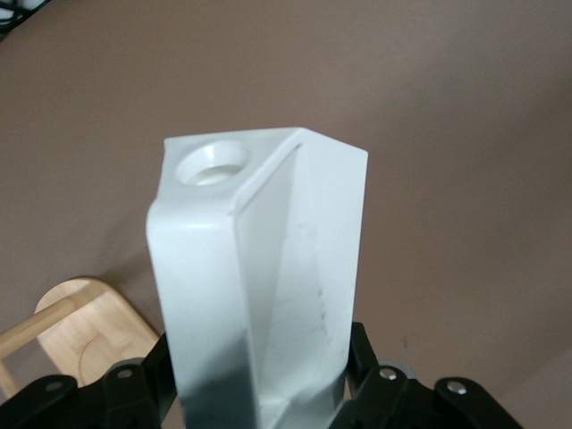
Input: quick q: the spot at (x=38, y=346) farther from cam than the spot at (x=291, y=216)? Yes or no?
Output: yes
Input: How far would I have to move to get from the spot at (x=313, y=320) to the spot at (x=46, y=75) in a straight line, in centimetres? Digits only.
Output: 52.7
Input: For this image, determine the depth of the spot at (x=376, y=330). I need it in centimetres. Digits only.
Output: 52.2
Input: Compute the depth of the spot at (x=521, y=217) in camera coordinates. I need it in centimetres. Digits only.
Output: 51.5
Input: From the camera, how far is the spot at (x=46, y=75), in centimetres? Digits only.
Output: 46.0
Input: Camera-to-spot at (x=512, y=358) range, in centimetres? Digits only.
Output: 53.8
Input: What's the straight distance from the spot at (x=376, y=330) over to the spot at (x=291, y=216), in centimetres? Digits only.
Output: 46.6
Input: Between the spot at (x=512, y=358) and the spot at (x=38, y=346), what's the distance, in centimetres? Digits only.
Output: 71.4
